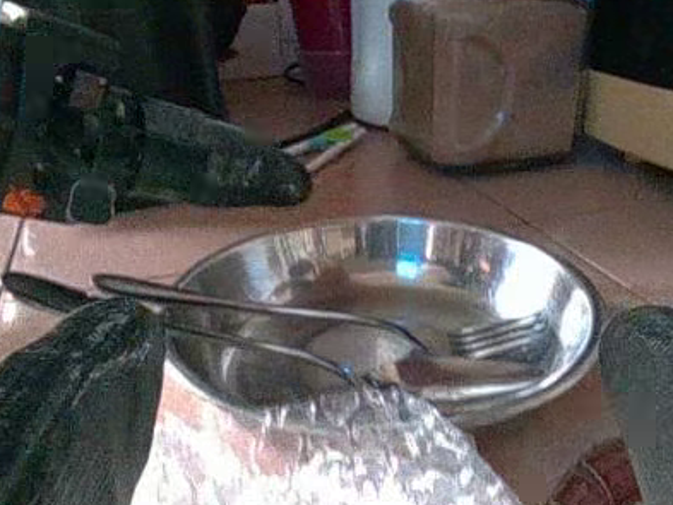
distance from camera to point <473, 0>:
42.4 cm.
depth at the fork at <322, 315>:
26.8 cm.
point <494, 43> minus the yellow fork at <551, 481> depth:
No yellow fork visible.
